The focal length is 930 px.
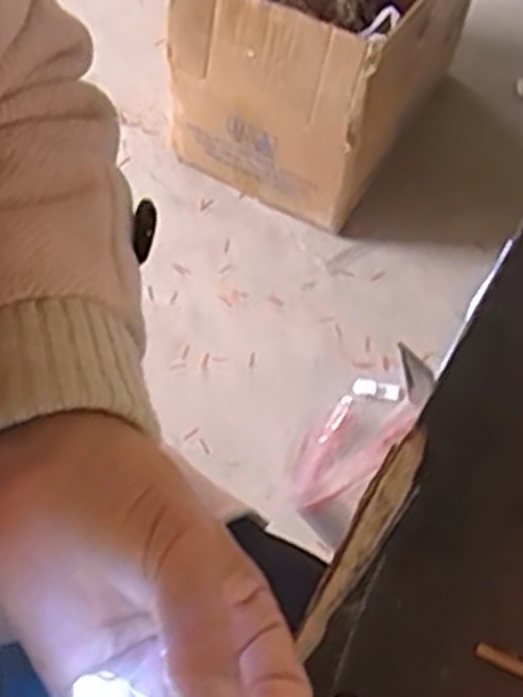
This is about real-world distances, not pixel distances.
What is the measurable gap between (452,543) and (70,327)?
6.25 inches

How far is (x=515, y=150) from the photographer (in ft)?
4.843

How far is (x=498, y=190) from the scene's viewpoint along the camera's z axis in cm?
149.5

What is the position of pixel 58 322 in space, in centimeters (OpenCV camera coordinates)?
(-6.8, -0.9, 30.9)

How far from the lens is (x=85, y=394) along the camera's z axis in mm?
289

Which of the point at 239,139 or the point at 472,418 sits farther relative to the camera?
the point at 239,139

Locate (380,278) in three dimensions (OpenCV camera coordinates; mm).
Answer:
(158, -93, 1268)

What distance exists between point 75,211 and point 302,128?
86.1cm

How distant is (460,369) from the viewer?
395mm

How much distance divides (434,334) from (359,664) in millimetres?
944

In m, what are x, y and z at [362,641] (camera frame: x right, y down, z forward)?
(0.035, 0.103, 0.325)

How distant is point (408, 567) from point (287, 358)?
2.904 ft

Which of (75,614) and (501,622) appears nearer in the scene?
(75,614)

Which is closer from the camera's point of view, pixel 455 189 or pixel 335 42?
pixel 335 42

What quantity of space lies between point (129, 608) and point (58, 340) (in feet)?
0.294

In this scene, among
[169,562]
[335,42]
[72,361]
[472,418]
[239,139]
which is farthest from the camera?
[239,139]

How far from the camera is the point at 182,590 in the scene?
24.7 centimetres

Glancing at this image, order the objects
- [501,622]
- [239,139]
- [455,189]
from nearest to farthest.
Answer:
[501,622] → [239,139] → [455,189]

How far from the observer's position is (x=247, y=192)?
1.295m

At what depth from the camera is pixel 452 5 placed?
1.303 meters

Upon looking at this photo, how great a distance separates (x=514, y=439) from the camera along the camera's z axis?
374 millimetres

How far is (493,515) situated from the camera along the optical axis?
35.1 cm

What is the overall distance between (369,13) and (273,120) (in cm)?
29.5
